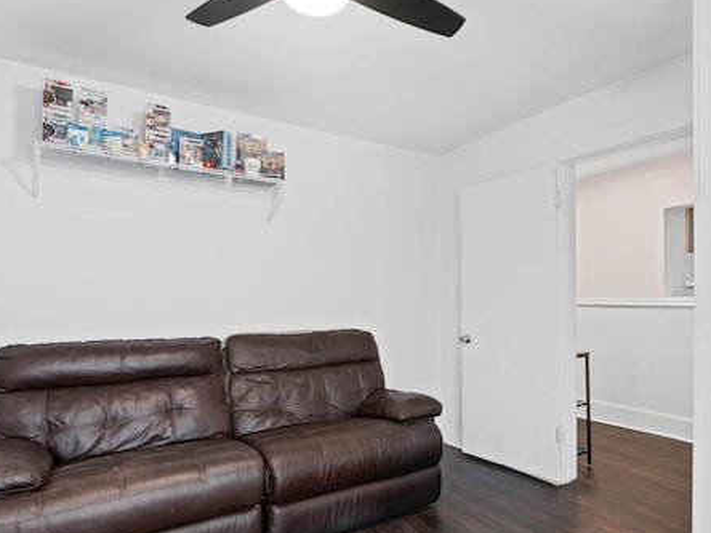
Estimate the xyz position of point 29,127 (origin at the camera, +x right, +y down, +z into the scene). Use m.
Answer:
(-1.65, -0.71, 2.75)

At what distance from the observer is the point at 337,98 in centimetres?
299

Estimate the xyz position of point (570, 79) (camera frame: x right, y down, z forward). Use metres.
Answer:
(1.20, -1.04, 2.60)

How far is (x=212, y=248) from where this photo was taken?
10.4ft

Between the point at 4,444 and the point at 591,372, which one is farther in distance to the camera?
the point at 591,372

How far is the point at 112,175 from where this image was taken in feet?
9.56

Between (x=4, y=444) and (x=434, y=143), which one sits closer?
(x=4, y=444)

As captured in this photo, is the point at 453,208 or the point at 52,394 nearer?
the point at 52,394

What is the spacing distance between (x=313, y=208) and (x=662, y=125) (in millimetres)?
2237

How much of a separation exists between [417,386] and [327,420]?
1225mm

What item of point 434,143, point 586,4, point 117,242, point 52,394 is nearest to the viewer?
point 586,4

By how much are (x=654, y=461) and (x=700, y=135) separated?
8.14 ft

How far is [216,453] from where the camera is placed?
2.19 meters

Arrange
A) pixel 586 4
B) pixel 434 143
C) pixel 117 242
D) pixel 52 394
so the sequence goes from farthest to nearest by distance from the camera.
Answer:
pixel 434 143 > pixel 117 242 > pixel 52 394 > pixel 586 4

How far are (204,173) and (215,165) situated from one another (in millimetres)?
97

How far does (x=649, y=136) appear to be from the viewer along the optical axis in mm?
2432

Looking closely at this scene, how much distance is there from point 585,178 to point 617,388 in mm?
2053

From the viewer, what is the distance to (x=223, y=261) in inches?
126

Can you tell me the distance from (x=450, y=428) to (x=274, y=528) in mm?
2032

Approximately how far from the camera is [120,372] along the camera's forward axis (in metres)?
2.55

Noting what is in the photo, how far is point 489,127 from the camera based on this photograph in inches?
134

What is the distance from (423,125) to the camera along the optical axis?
11.2ft

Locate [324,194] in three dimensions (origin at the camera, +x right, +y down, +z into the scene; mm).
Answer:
(-206, -516, 3590)
